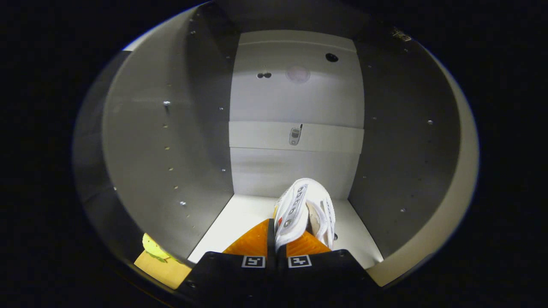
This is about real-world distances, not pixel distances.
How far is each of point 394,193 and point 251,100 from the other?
38.3cm

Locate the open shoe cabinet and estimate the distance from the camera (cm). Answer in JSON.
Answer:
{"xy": [295, 98], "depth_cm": 30.2}

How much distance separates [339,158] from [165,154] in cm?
36.3

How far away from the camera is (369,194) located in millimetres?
268

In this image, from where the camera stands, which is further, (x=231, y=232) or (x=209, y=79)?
(x=231, y=232)

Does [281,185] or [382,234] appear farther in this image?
[281,185]

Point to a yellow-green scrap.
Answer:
(154, 249)

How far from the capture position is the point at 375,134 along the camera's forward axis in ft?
0.844

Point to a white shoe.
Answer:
[305, 209]

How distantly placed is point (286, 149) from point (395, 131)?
10.02 inches

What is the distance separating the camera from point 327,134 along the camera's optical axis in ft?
1.051

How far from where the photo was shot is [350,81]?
0.896ft

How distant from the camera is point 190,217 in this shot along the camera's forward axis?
0.616ft

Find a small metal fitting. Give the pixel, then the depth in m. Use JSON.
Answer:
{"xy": [295, 135], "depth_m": 0.328}

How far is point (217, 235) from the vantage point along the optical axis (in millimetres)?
226

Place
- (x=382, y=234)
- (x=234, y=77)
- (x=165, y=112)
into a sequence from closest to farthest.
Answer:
(x=165, y=112) → (x=382, y=234) → (x=234, y=77)

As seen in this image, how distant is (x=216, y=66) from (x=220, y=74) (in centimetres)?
2.6

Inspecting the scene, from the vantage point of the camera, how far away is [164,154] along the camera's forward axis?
5.48 inches

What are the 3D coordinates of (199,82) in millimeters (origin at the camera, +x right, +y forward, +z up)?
(-135, 180, 154)

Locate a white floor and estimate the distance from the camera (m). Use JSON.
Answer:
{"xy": [244, 218], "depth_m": 0.293}

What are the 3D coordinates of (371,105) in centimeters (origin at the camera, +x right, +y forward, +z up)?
(22.6, 25.7, 15.0)

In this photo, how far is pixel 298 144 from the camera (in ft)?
1.099
